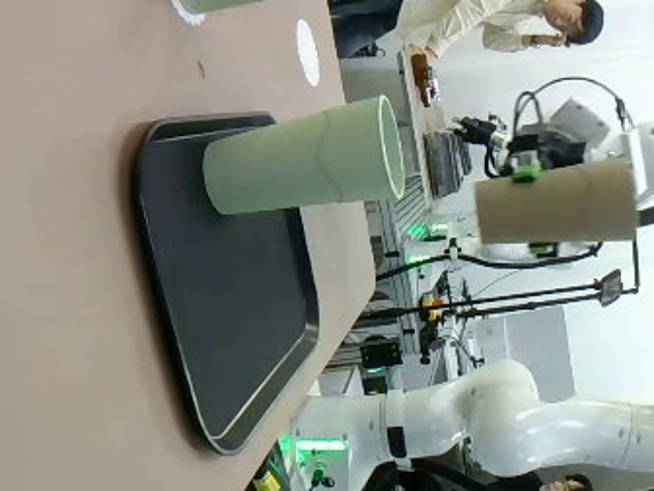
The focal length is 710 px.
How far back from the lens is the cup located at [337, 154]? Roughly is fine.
about 54 cm
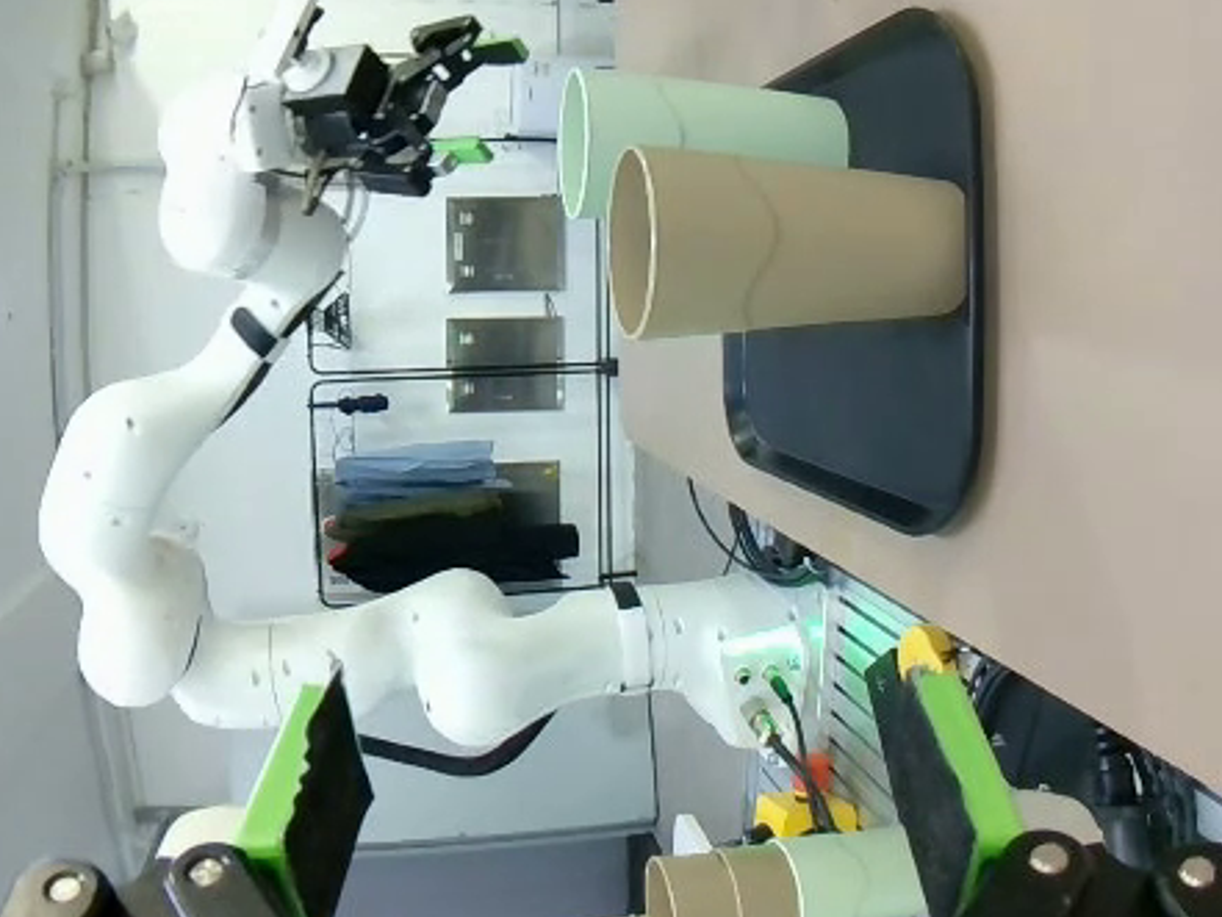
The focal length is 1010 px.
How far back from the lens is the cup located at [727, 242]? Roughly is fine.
about 40 cm
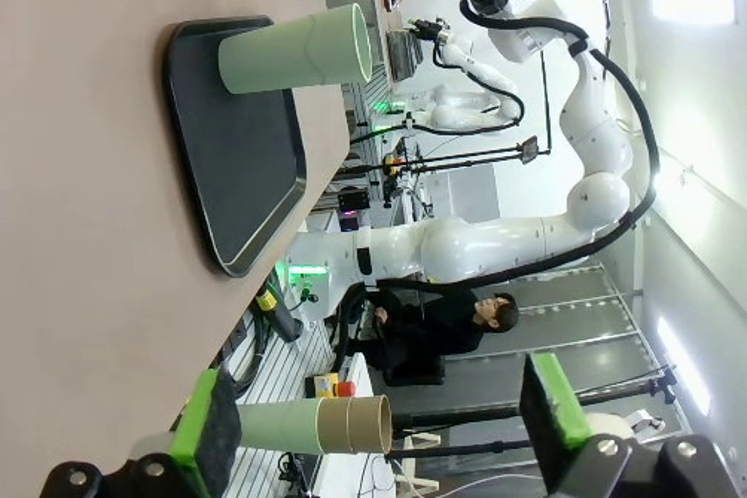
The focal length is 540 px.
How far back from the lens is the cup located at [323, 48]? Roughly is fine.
about 54 cm
